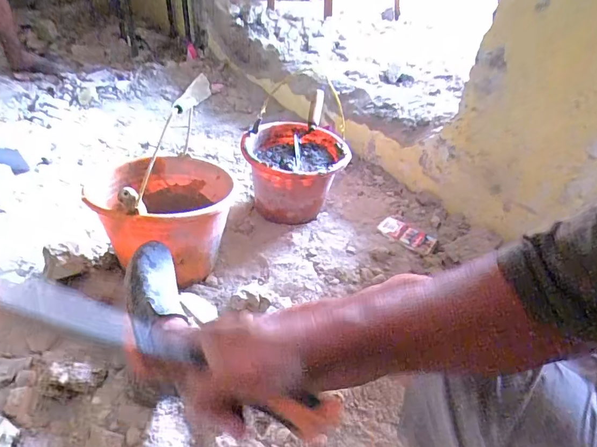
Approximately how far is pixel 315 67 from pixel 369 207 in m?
0.710

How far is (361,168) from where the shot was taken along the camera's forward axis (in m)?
1.317

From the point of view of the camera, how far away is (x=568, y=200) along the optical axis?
94.4 cm

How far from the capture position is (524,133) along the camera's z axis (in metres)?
0.966

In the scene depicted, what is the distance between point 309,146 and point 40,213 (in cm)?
74.8

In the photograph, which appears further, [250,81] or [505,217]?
[250,81]

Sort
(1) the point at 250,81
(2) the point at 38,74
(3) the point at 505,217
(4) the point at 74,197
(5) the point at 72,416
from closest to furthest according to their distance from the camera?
(5) the point at 72,416
(3) the point at 505,217
(4) the point at 74,197
(1) the point at 250,81
(2) the point at 38,74

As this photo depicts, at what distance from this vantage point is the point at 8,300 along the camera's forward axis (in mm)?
846

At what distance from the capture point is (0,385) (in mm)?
673

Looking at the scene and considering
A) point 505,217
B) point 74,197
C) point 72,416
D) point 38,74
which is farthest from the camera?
point 38,74

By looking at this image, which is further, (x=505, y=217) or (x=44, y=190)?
(x=44, y=190)

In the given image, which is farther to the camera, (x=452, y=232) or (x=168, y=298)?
(x=452, y=232)

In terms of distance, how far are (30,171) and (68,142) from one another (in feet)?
0.704

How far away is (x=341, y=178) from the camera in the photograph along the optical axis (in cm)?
128.7

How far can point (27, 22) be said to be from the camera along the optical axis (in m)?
1.803

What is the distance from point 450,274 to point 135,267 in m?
0.538

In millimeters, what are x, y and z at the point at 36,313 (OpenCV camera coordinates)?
(-519, 178, 823)

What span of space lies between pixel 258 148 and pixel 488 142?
1.886 ft

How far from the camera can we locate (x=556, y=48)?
2.751ft

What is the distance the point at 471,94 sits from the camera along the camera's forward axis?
3.287 feet

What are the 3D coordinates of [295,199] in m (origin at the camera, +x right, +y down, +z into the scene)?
(-0.007, -0.058, 1.016)

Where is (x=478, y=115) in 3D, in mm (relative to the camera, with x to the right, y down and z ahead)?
(432, -260, 1030)

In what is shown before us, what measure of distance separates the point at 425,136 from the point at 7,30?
162.5 cm
